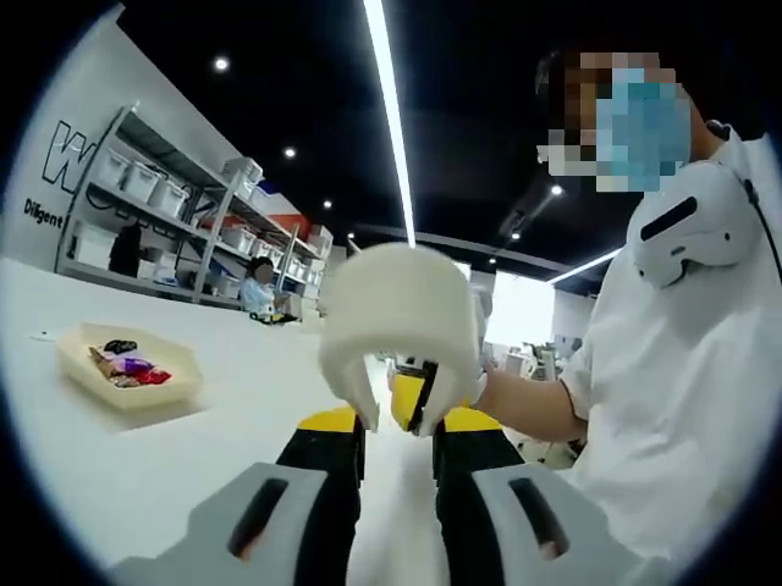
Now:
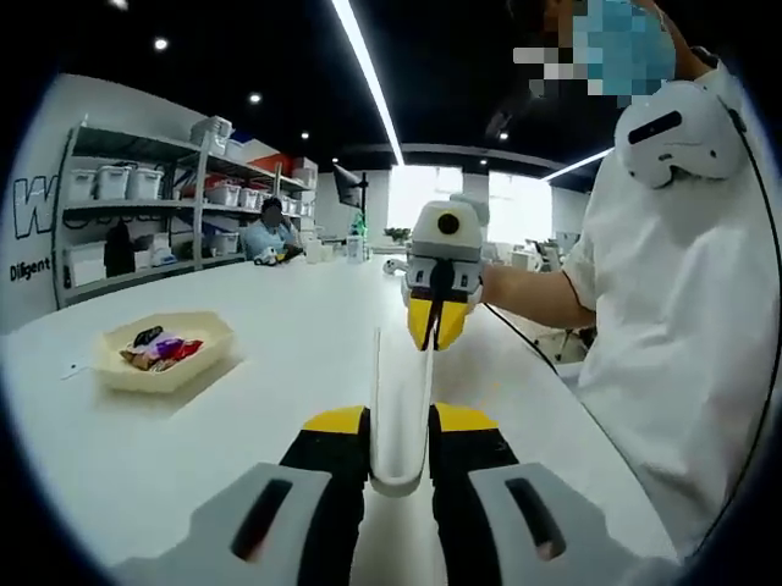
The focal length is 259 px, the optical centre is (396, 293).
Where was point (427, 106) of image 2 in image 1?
[446, 198]
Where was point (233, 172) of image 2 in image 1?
[253, 220]
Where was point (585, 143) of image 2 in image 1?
[595, 245]
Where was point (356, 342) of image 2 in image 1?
hidden
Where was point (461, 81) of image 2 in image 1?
[482, 176]
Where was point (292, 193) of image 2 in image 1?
[304, 258]
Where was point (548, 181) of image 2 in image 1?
[552, 284]
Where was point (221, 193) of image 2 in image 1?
[236, 236]
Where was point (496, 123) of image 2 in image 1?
[510, 223]
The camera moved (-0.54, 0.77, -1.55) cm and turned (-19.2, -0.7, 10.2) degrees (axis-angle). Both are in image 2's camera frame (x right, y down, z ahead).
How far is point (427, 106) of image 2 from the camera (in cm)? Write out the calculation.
Same point in image 1: (446, 198)
Lens distortion: too large to triangulate
Depth by eye ≈ 311.2 cm
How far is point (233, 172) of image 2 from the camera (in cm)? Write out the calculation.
Same point in image 1: (253, 220)
Lens distortion: too large to triangulate
Depth by eye ≈ 254.5 cm
